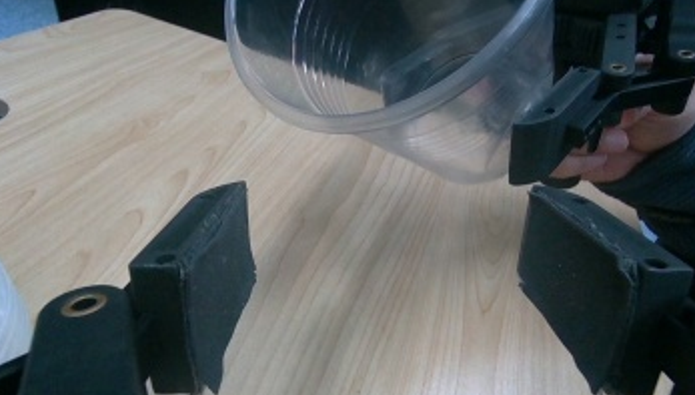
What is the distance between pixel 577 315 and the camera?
0.243ft

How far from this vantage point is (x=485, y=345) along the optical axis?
0.24 metres

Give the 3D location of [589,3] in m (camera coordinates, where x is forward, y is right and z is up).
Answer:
(0.184, 0.103, 0.083)

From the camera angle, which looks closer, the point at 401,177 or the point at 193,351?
the point at 193,351

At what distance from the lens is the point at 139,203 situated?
275 mm

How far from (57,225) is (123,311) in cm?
22.7

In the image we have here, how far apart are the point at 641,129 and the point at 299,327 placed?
20.8cm

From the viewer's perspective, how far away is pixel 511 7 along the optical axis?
0.18 m

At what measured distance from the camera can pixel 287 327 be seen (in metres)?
0.23

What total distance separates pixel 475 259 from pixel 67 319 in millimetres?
267

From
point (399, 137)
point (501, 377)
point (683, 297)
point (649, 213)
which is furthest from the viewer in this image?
point (649, 213)

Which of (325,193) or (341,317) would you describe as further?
(325,193)

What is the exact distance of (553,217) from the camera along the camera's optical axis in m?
0.08

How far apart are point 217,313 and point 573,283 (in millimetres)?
64

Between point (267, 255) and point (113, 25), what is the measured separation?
0.36 meters

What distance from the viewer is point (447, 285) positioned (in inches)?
10.76

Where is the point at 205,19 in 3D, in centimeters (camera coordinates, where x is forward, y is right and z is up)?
(122.7, -40.4, 50.7)

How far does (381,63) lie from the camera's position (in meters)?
0.20

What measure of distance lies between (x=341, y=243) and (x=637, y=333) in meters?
0.23

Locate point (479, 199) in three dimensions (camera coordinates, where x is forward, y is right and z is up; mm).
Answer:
(353, 107, -2)

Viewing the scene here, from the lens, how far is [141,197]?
0.916 ft

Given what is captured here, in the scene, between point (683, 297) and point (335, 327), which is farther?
point (335, 327)

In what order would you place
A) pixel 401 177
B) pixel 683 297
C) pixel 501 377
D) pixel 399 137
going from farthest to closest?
pixel 401 177, pixel 501 377, pixel 399 137, pixel 683 297
